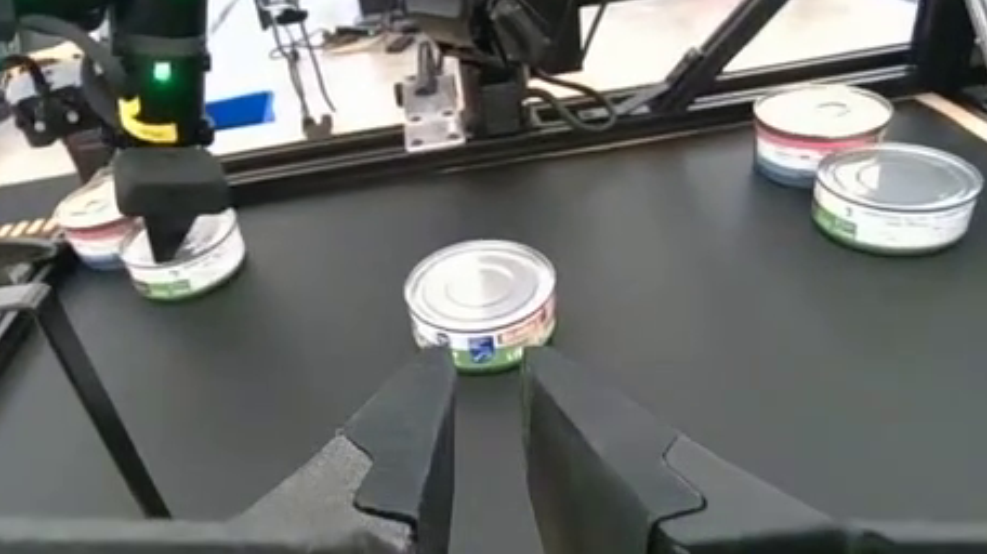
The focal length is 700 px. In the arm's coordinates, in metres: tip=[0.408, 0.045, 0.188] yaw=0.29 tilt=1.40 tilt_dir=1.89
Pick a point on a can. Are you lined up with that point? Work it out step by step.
Can: pixel (479, 288)
Where the gripper would land, going straight down: below the picture
Offset right in the picture ≈ -0.001 m
Offset up in the picture ≈ 0.254 m
Picture right, in the arm's axes = (cos(yaw), sin(yaw)) = (cos(0.29), sin(0.29)) = (0.958, 0.286)
Picture up, in the arm's axes = (-sin(yaw), cos(yaw)) = (-0.286, 0.958)
Move = offset right × picture right + offset up × picture up = -0.001 × (0.958, 0.286) + 0.254 × (-0.286, 0.958) = (-0.074, 0.243) m
Target = tip + move = (0.408, 0.045) + (-0.074, 0.243) = (0.334, 0.288) m
Distance to move = √((-0.074)² + 0.243²) = 0.254 m
Lined up (within 0.02 m)? 0.254 ≥ 0.02, so no
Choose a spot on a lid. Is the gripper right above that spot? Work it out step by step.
Lid: pixel (901, 176)
Where the gripper would land, going straight down: below the picture
Offset right in the picture ≈ 0.263 m
Offset up in the picture ≈ 0.310 m
Picture right, in the arm's axes = (cos(yaw), sin(yaw)) = (cos(0.29), sin(0.29)) = (0.958, 0.286)
Picture up, in the arm's axes = (-sin(yaw), cos(yaw)) = (-0.286, 0.958)
Move = offset right × picture right + offset up × picture up = 0.263 × (0.958, 0.286) + 0.310 × (-0.286, 0.958) = (0.163, 0.372) m
Target = tip + move = (0.408, 0.045) + (0.163, 0.372) = (0.571, 0.417) m
Distance to move = √(0.163² + 0.372²) = 0.406 m
Lined up (within 0.02 m)? 0.406 ≥ 0.02, so no
